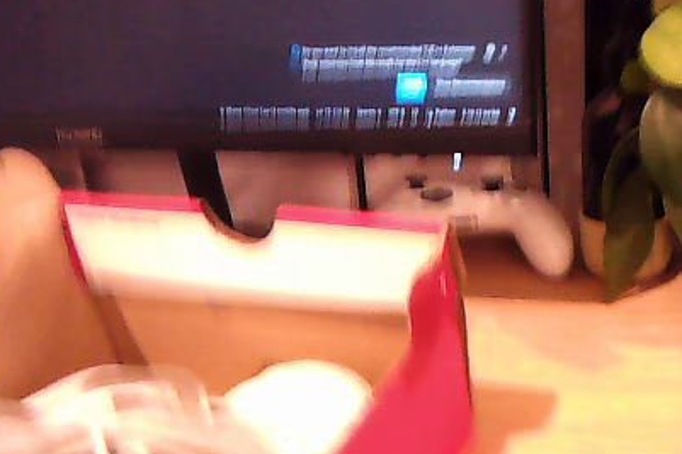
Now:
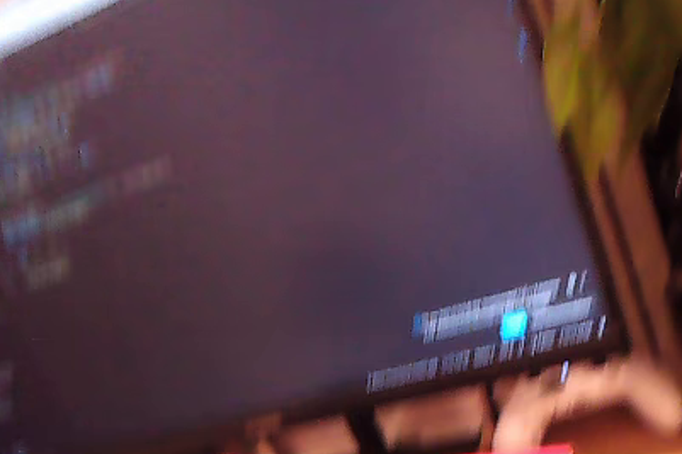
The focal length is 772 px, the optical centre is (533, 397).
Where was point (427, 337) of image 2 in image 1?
[307, 75]
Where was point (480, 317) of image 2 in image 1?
[373, 68]
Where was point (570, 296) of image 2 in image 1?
[483, 72]
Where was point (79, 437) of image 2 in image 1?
out of view
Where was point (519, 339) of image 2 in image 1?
[415, 106]
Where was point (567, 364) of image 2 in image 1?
[459, 159]
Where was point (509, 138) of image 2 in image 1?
out of view
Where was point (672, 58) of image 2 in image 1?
out of view
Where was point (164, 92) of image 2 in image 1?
out of view
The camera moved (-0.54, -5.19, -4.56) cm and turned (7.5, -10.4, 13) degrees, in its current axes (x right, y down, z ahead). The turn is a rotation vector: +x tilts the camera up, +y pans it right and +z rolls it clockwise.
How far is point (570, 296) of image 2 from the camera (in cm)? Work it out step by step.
In image 1: (483, 72)
Lens distortion: small
Corrected for the turn = (483, 72) rotated by (-7.5, 10.4, -13) degrees = (564, 189)
Shift in y = 189 - 296 = -107 px
Pixels from centre = 189 - 397 = -208 px
Depth = (focal length * move down - pixels from centre * move ahead) / shift = (772 * (-5.19) - (-208) * (-4.56)) / (-107) = (-4006.68 - 948.48) / (-107) = -4955.16 / (-107) = 46.3 cm
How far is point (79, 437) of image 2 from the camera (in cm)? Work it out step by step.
In image 1: out of view, so can't triangulate
Depth: about 62.7 cm
